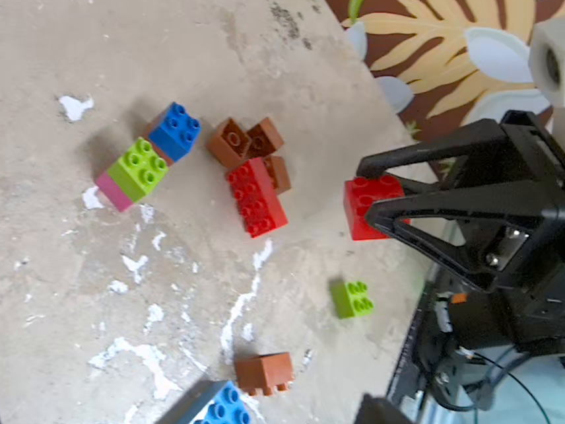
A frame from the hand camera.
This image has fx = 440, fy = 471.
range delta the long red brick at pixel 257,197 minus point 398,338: -14.7 centimeters
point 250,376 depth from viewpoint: 35.3 centimeters
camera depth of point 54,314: 26.2 centimeters
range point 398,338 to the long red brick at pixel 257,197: 25.2 centimeters
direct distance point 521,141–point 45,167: 29.9 centimeters
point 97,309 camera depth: 28.6 centimeters
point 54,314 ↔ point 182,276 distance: 11.0 centimeters
